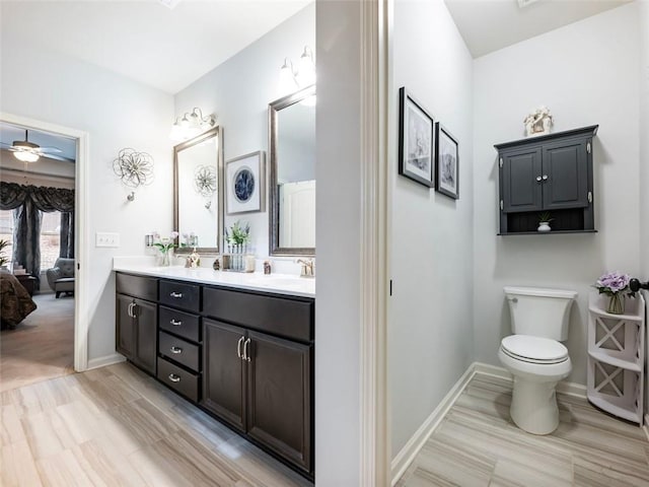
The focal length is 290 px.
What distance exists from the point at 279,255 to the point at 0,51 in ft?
8.18

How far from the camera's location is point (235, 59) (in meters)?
2.47

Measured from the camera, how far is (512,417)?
1.69m

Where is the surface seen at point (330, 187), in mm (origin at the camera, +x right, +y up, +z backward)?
(20, 198, -1033)

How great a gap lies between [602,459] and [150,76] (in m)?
4.14

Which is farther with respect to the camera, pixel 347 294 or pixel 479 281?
pixel 479 281

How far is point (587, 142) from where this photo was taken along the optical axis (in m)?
1.82

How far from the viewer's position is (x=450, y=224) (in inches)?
73.8

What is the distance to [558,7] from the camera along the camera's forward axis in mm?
1810

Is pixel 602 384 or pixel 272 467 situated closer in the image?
pixel 272 467

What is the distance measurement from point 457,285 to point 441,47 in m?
1.49

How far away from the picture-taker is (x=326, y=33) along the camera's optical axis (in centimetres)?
104

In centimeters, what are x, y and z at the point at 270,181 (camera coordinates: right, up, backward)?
(-40, 46, -214)

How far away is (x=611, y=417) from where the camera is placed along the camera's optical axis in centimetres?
171

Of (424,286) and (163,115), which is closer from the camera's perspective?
(424,286)

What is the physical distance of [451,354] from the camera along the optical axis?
6.19ft

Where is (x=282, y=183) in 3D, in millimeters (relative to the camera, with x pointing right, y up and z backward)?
(-301, 432, -2098)

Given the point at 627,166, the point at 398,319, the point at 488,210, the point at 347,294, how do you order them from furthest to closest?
the point at 488,210
the point at 627,166
the point at 398,319
the point at 347,294

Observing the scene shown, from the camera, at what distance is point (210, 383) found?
1609 millimetres

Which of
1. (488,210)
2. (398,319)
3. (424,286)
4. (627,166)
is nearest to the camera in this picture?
(398,319)

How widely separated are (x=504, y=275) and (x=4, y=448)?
10.4ft

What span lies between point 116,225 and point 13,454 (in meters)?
1.74

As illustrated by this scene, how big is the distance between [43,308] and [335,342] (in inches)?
230
